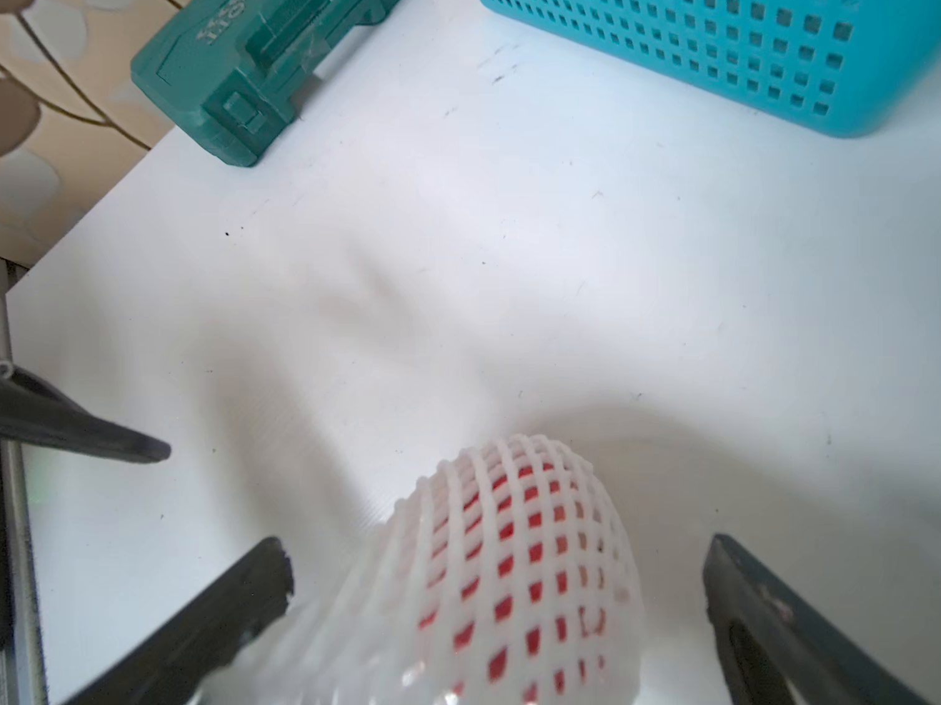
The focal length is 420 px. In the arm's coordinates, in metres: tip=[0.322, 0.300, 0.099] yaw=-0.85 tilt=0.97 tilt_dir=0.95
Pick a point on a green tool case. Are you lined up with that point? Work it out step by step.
Green tool case: at (222, 69)
Spot straight below the gripper: (555, 560)
Offset right in the picture ≈ -0.230 m
Offset up in the picture ≈ 0.311 m
Picture right, in the arm's axes = (cos(yaw), sin(yaw)) = (cos(-0.85), sin(-0.85)) = (0.660, -0.751)
Picture up, in the arm's axes = (-sin(yaw), cos(yaw)) = (0.751, 0.660)
Move = offset right × picture right + offset up × picture up = -0.230 × (0.660, -0.751) + 0.311 × (0.751, 0.660) = (0.082, 0.378) m
New position = tip + move = (0.322, 0.300) + (0.082, 0.378) = (0.404, 0.678) m
Length of the move = √(0.082² + 0.378²) = 0.387 m
Lined up (within 0.02 m)? 0.387 ≥ 0.02, so no
